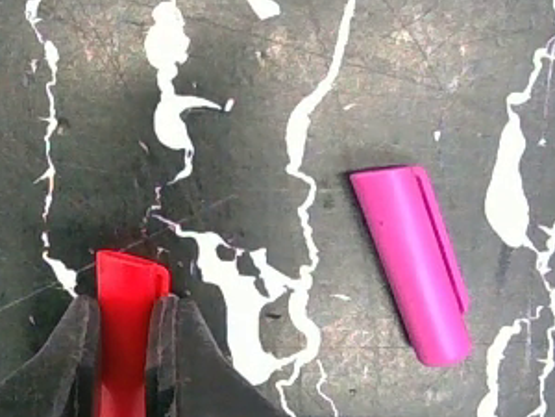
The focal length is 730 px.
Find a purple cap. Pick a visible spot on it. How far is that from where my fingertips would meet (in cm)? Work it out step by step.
Where the fingertips would meet: pixel (133, 311), depth ≈ 14.9 cm
Purple cap: pixel (396, 195), depth ≈ 13.7 cm
Forward = object depth − fingertip depth = 13.7 − 14.9 = -1.2 cm
Right of the fingertips ≈ 5.0 cm
Down from the fingertips ≈ -2.3 cm
Distance = √(forward² + right² + down²) = √((-1.2)² + 5.0² + (-2.3)²) = 5.6 cm
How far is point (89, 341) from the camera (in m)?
0.114
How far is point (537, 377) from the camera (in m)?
0.153
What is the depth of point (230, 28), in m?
0.143
